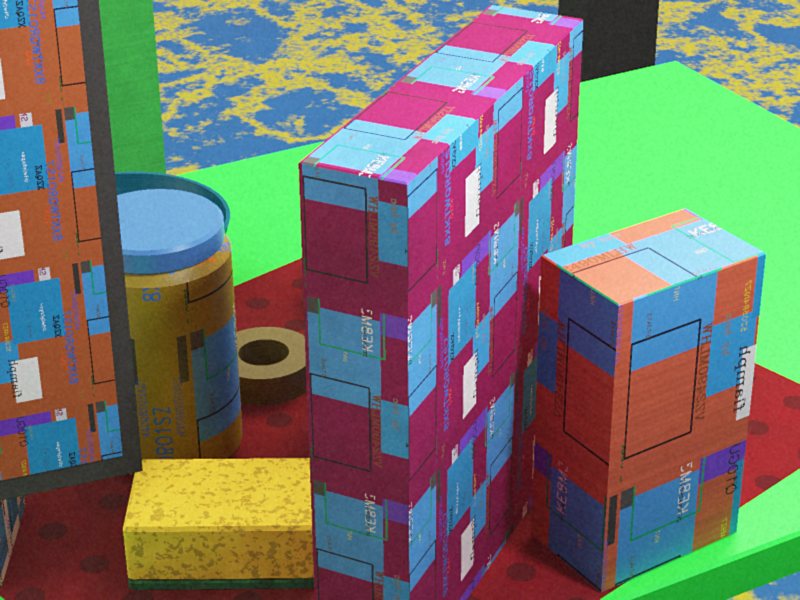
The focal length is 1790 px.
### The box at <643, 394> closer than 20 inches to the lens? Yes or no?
No

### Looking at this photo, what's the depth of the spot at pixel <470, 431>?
About 34.8 inches from the camera.

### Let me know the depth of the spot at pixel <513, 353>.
It's roughly 36.3 inches from the lens.

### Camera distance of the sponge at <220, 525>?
Around 36.4 inches.

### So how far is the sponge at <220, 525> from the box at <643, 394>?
I'd say 9.0 inches.

